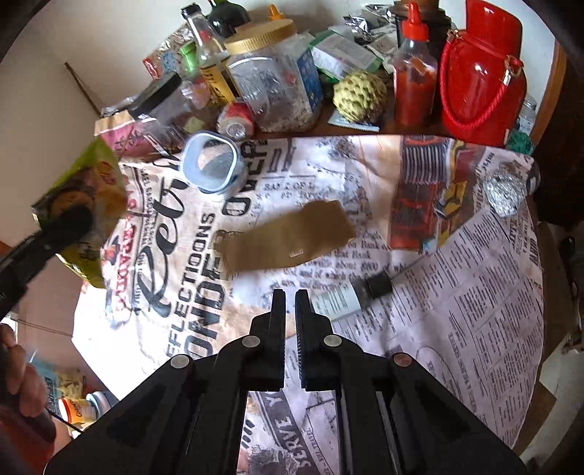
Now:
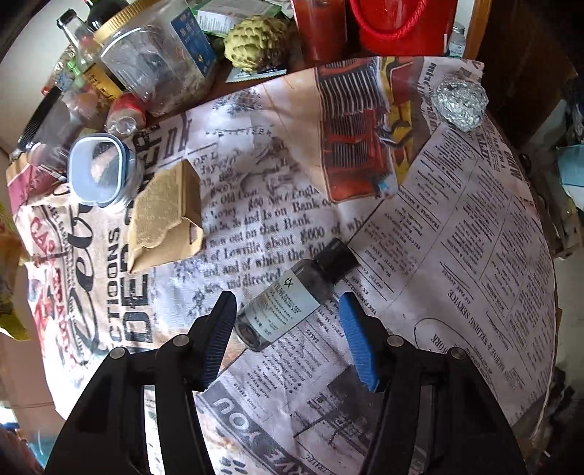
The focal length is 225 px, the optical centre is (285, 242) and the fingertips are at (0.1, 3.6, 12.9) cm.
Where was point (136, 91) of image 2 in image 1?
[250, 103]
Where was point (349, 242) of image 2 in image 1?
[392, 279]
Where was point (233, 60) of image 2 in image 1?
[339, 107]
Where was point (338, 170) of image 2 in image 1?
[398, 226]
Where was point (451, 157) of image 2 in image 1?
[483, 235]
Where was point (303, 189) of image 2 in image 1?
[371, 233]
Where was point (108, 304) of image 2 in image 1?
[186, 270]
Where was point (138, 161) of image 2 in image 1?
[244, 166]
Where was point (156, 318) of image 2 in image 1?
[232, 292]
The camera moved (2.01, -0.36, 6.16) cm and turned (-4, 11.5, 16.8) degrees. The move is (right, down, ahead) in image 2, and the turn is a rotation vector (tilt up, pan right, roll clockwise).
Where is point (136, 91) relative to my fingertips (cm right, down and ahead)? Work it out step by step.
Match in image 1: (250, 103)
Lens distortion: too large to triangulate
Depth by eye: about 16.7 cm
Right of the camera: about -16.8 cm
Down from the camera: about -17.0 cm
From the fingertips = (right, down, depth) - fingertips = (-16.8, -17.0, 16.7) - (0.1, 3.6, 12.9) = (-16.9, -20.6, 3.8) cm
Would the fingertips close on that exact spot? no
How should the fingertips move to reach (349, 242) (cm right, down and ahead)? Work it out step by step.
Match in image 1: (392, 279)
Lens distortion: small
Corrected for the turn = (392, 279) rotated by (4, -11.5, -16.8) degrees = (344, 237)
Parallax in x = 344 - 349 = -5 px, too small to triangulate
Depth by eye: about 13.7 cm
Right of the camera = (x - centre x) * depth / focal length = (349 - 285) * 13.7 / 225 = 3.9 cm
Down from the camera = (y - centre y) * depth / focal length = (242 - 242) * 13.7 / 225 = 0.0 cm
From the fingertips = (right, down, depth) - fingertips = (3.9, 0.0, 13.7) - (0.1, 3.6, 12.9) = (3.8, -3.6, 0.8) cm
Would the fingertips close on that exact spot? no
